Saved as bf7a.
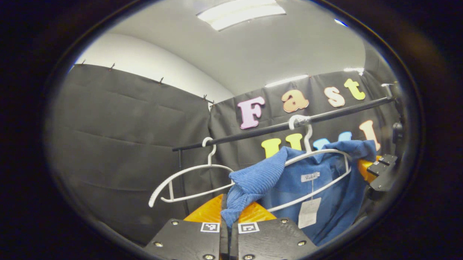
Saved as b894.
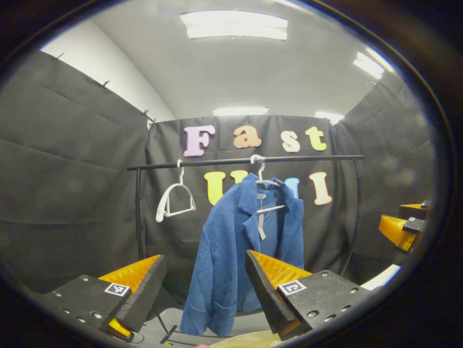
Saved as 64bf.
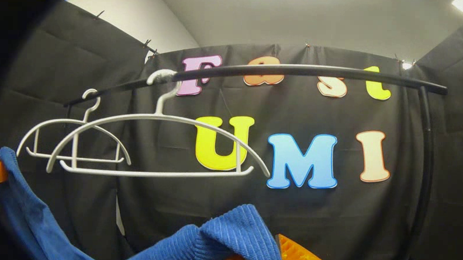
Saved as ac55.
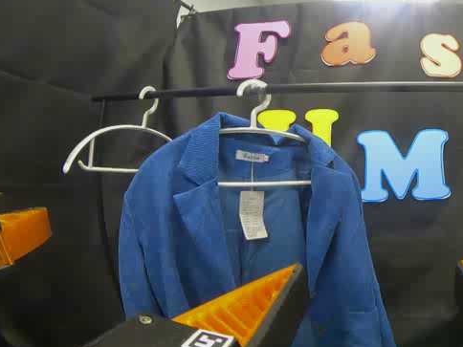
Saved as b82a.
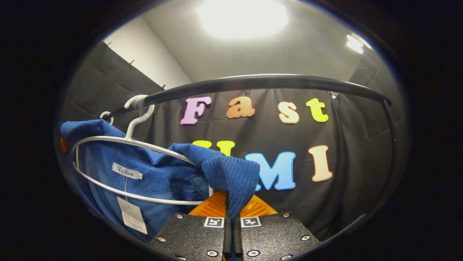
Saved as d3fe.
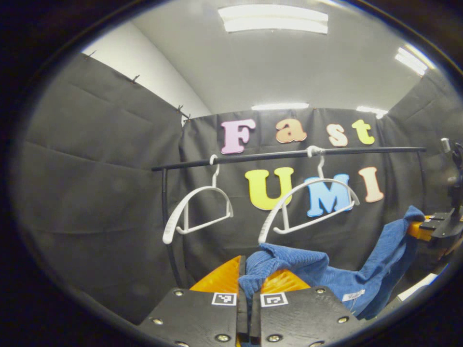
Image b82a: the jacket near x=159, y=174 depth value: 0.14 m
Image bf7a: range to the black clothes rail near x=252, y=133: 0.30 m
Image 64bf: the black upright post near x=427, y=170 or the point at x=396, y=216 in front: the black upright post near x=427, y=170
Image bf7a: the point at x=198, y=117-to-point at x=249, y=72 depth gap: 1.14 m
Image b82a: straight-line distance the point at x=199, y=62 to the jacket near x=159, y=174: 2.67 m
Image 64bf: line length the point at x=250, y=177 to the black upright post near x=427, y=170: 0.72 m
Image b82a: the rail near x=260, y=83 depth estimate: 0.10 m
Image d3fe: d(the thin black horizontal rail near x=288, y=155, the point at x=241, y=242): 0.72 m
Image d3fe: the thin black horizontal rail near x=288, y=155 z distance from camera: 0.38 m
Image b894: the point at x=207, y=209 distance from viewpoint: 1.06 m
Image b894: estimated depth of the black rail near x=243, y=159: 0.54 m
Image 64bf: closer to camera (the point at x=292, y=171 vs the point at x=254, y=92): the point at x=292, y=171
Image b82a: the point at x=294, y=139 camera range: 0.72 m
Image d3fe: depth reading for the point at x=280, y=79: 2.11 m
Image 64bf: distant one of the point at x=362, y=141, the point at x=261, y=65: the point at x=362, y=141
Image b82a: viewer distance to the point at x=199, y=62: 2.01 m
